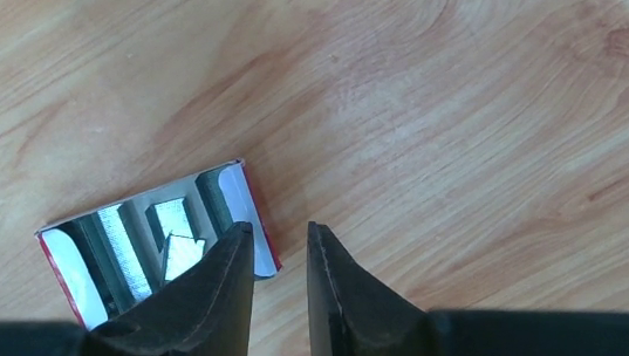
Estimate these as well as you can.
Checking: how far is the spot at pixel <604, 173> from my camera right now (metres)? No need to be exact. 0.17 m.
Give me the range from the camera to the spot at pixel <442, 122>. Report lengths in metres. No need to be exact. 0.16 m.
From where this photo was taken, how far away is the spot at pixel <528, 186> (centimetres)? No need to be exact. 17 cm.
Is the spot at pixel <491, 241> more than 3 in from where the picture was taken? Yes.
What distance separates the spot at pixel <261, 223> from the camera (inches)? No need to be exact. 6 in.
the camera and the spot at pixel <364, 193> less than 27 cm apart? Yes.
